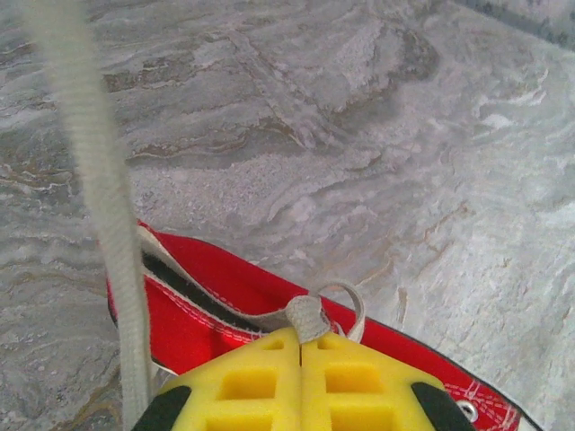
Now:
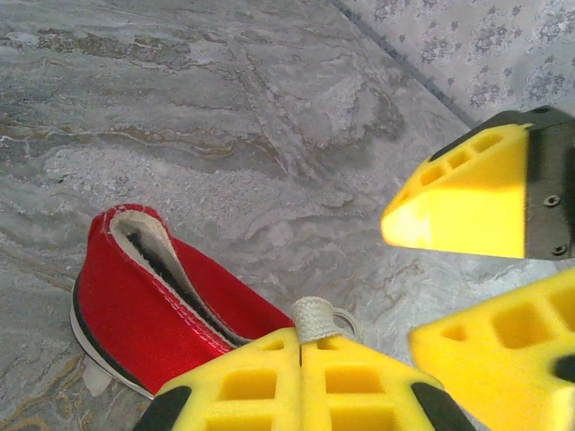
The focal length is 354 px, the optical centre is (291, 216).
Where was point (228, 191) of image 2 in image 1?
[246, 180]
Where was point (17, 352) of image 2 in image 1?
[84, 353]
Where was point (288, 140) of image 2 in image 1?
[302, 114]
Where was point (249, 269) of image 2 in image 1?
[274, 250]
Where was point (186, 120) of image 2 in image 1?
[198, 125]
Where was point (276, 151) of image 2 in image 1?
[290, 128]
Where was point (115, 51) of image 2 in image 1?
[128, 82]
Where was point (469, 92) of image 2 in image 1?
out of view
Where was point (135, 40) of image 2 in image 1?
[143, 66]
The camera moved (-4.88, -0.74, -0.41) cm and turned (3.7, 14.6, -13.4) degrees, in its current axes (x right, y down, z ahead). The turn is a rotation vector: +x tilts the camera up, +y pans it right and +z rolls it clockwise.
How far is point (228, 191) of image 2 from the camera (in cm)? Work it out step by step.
In image 1: (246, 180)
Lens distortion: small
Without the rotation = (246, 180) rotated by (-3.7, -14.6, 13.4) degrees = (158, 180)
Disparity in x = 158 - 228 = -70 px
Pixels from centre = 158 - 291 = -133 px
Depth = (focal length * move right - pixels from centre * move ahead) / disparity = (354 * (-4.88) - (-133) * (-0.41)) / (-70) = (-1727.52 - 54.53) / (-70) = -1782.05 / (-70) = 25.5 cm
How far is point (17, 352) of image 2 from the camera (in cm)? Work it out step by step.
In image 1: (84, 353)
Lens distortion: small
Without the rotation = (84, 353) rotated by (-3.7, -14.6, 13.4) degrees = (-110, 338)
Disparity in x = -110 - 17 = -127 px
Pixels from centre = -110 - 291 = -401 px
Depth = (focal length * move right - pixels from centre * move ahead) / disparity = (354 * (-4.88) - (-401) * (-0.41)) / (-127) = (-1727.52 - 164.41) / (-127) = -1891.93 / (-127) = 14.9 cm
